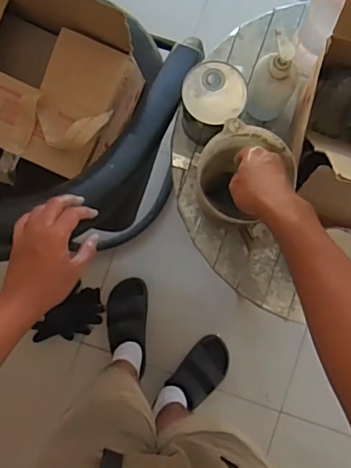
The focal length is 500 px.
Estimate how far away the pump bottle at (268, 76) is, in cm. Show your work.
Opposite edges: (293, 39), (250, 119)
Actual size ≈ 14.4 cm
Apparent size = √((293 - 250)² + (119 - 39)²) = 91 px
Distance from the camera = focal length · actual size / apparent size = 500 · 14.4 / 91 = 79.1 cm
